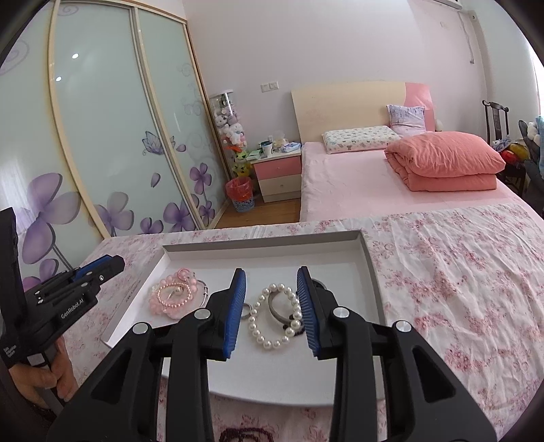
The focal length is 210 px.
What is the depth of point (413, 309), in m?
0.175
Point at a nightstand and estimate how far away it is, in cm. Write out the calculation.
Position in the image: (278, 172)
Opposite edges: (275, 153), (283, 200)
Size in the image = √((283 - 275)² + (200 - 153)²) = 48 px
Real size ≈ 46.5 cm
Depth = focal length × real size / size in the image = 210 × 46.5 / 48 = 203.4 cm
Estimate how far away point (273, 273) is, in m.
0.275
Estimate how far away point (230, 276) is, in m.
0.286
